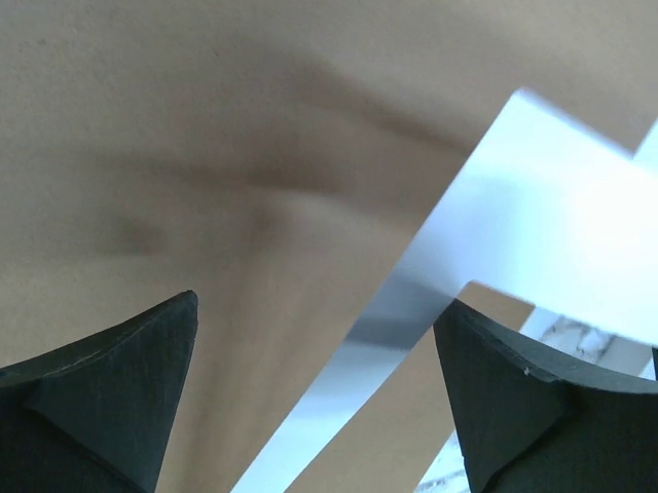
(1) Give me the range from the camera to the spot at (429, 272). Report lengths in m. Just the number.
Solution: 0.124
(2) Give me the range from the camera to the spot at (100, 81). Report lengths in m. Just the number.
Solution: 0.134
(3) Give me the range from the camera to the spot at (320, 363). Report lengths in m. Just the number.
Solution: 0.233
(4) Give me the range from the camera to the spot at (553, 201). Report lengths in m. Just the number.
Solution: 0.120
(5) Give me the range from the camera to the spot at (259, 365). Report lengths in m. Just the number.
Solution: 0.217
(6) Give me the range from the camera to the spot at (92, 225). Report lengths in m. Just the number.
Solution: 0.154
